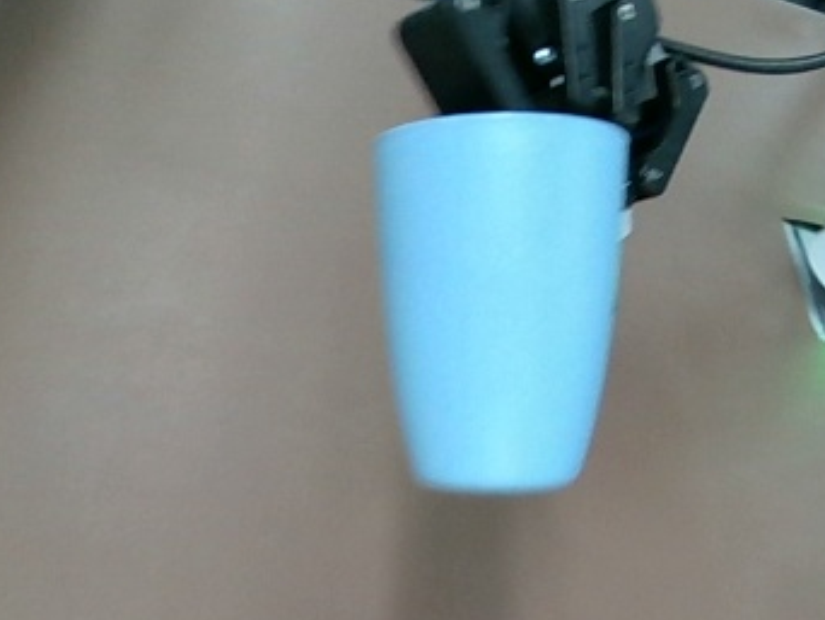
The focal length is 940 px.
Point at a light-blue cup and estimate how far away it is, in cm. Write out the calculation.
Pixel: (498, 203)
Opposite edges: (502, 114), (502, 493)
Span in pixels = 493 - 114 = 379 px
True span ~ 11.4 cm
Depth = focal length * true span / span in pixels = 940 * 11.4 / 379 = 28.3 cm
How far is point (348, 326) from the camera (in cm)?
78.9
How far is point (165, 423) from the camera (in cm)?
68.1
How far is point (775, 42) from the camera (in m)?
1.364
